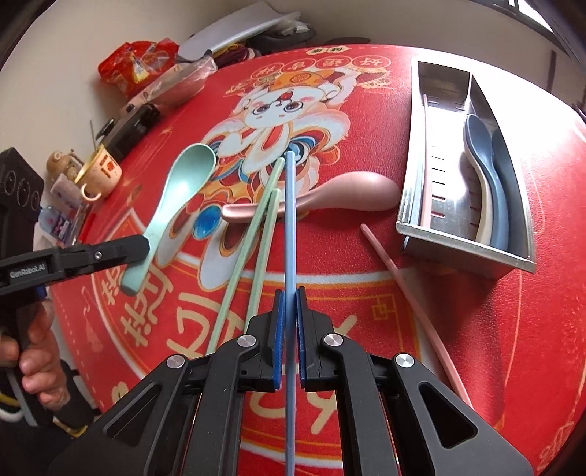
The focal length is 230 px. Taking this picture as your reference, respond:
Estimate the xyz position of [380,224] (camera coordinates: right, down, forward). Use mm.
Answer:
(67, -14, 155)

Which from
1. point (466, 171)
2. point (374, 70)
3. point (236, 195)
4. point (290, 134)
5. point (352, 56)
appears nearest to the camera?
point (466, 171)

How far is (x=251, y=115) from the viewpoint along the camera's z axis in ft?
0.940

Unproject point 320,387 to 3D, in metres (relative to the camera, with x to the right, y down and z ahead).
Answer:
(0.011, 0.049, 0.066)

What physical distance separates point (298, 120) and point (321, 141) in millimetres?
57

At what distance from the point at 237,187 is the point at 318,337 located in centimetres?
17.8

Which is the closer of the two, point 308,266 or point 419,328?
point 419,328

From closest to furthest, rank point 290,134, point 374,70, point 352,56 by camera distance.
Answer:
point 290,134 → point 374,70 → point 352,56

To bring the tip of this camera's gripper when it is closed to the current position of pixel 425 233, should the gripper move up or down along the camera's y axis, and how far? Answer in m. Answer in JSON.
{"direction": "up", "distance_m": 0.042}

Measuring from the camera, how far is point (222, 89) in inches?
15.67

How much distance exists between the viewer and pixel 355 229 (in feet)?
0.527

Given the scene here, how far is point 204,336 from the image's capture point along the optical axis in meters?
0.159

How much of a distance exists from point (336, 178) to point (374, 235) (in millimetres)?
52

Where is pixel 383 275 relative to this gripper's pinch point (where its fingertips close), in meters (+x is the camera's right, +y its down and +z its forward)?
(0.061, -0.015, 0.010)

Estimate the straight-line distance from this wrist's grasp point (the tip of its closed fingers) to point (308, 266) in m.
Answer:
0.039

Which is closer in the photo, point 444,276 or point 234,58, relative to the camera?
point 444,276

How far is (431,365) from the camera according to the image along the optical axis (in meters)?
0.103

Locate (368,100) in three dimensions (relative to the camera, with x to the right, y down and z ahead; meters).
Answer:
(0.099, -0.178, 0.229)

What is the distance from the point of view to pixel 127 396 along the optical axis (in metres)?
0.044

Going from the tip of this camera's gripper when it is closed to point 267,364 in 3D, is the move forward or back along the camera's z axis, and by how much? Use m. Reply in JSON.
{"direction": "back", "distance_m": 0.059}

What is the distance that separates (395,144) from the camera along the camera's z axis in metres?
0.186

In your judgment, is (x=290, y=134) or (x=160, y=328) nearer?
(x=160, y=328)

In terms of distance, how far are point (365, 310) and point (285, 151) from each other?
0.173m

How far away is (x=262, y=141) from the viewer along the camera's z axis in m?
0.245

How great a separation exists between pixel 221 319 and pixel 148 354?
0.097 metres

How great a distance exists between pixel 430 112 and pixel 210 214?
0.272 m

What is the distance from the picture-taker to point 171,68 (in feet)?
1.770
